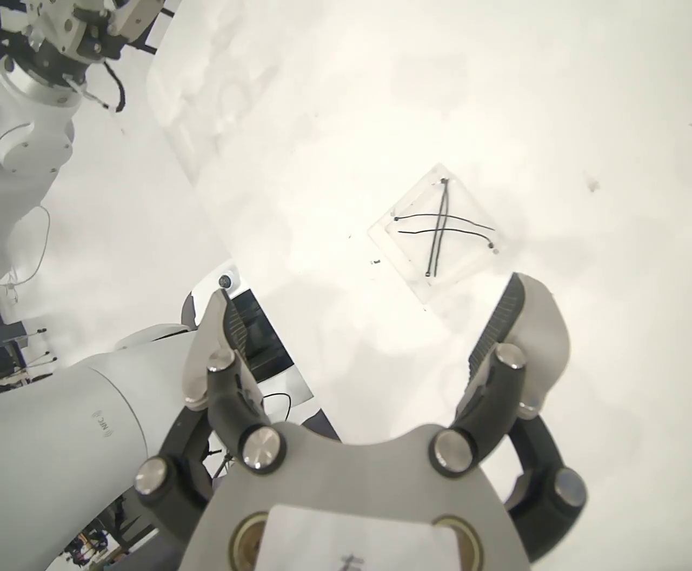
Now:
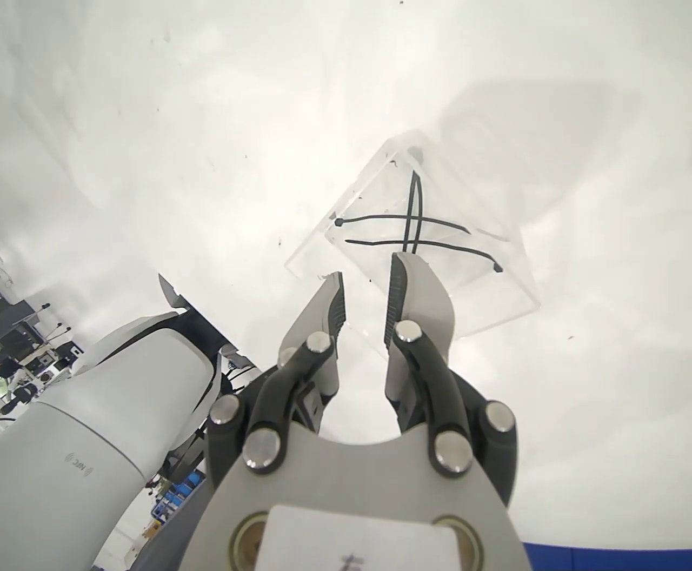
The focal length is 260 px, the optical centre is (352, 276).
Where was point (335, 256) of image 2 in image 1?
[389, 243]
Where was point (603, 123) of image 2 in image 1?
[538, 165]
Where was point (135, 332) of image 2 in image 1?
[174, 330]
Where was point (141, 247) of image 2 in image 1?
[230, 240]
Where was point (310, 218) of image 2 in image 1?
[376, 216]
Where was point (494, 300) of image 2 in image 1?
[491, 270]
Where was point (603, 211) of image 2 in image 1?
[545, 210]
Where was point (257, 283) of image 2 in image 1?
[321, 267]
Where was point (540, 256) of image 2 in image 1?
[515, 237]
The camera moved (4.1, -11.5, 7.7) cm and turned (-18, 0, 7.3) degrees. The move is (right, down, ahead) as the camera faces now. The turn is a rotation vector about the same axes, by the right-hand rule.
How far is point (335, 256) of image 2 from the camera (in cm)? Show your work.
In image 1: (389, 243)
Lens distortion: small
Corrected for the turn = (389, 243) rotated by (18, 0, -7.3) degrees = (382, 149)
Disparity in y = 149 - 256 = -107 px
Pixels from centre = 149 - 276 = -127 px
Depth = (focal length * move down - pixels from centre * move ahead) / disparity = (260 * (-11.5) - (-127) * 7.7) / (-107) = (-2990 - (-977.9)) / (-107) = -2012.1 / (-107) = 18.8 cm
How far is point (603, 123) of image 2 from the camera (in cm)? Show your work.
In image 1: (538, 165)
Lens distortion: too large to triangulate
Depth by eye ~ 9.7 cm
